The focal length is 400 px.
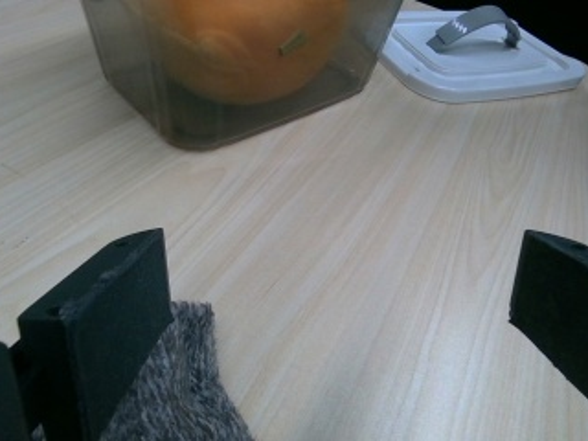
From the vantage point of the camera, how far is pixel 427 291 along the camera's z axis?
0.713ft

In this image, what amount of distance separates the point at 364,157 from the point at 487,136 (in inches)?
4.90

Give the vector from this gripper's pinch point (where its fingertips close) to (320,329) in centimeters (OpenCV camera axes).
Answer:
(0.0, 4.5, 8.0)

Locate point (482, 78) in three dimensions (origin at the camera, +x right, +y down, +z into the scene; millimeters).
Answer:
(182, -138, 378)

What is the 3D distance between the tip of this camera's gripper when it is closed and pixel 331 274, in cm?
10.5

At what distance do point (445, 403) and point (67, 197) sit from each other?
0.730 ft

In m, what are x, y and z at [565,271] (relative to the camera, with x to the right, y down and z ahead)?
(0.053, 0.010, 0.076)

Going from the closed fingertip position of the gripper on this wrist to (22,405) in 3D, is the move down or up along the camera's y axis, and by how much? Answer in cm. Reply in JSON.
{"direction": "down", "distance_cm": 1.8}

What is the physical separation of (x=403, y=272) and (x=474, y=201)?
0.09 meters

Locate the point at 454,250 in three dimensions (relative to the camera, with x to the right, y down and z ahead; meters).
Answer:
(0.098, 0.019, 0.241)

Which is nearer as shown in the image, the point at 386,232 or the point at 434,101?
the point at 386,232

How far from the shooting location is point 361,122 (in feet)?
1.05

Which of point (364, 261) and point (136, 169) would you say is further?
point (136, 169)

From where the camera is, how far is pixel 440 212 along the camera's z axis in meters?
0.26

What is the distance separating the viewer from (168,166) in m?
0.25

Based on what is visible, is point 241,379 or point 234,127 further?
point 234,127

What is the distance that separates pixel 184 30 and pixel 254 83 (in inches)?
2.31

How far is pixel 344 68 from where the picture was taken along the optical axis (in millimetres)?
310

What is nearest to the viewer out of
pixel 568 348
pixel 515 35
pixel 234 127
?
pixel 568 348

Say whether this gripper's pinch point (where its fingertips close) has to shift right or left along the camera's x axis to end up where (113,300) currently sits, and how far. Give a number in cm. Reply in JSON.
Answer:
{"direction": "left", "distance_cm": 4.5}

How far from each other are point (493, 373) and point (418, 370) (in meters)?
0.04

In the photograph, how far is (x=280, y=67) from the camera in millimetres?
259

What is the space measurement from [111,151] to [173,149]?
1.50 inches

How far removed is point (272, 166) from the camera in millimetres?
268

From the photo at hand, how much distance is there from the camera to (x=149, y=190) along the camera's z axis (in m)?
0.24

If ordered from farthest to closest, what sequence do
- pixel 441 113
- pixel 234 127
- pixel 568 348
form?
pixel 441 113
pixel 234 127
pixel 568 348

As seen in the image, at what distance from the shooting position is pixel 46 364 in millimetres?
62
